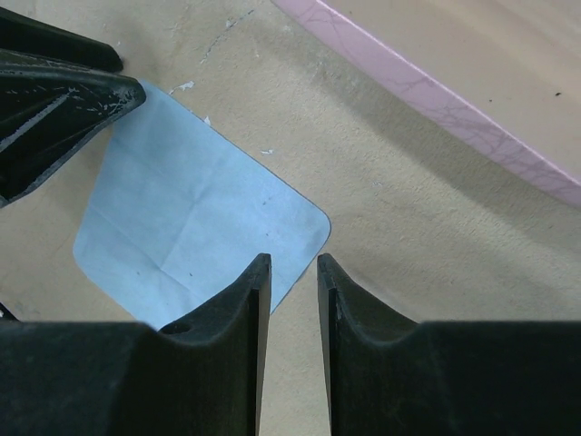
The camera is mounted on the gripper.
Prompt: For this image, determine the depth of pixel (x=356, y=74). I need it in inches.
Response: about 6.0 in

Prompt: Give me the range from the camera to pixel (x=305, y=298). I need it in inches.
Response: about 7.3 in

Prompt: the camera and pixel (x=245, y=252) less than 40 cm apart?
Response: yep

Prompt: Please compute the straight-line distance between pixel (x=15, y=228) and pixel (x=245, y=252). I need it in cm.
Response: about 19.3 cm

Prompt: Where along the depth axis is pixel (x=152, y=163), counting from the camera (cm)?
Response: about 20.1 cm

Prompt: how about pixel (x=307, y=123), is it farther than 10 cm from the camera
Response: yep

